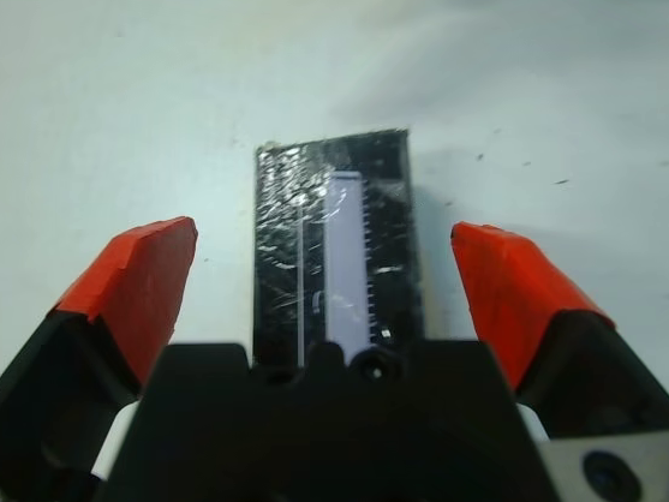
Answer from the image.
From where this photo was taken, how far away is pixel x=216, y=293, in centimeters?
18.3 centimeters from the camera.
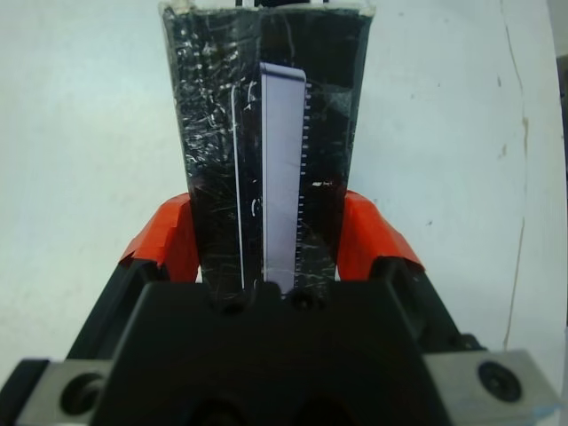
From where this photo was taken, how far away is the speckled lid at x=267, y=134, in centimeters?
9.3 centimeters from the camera.
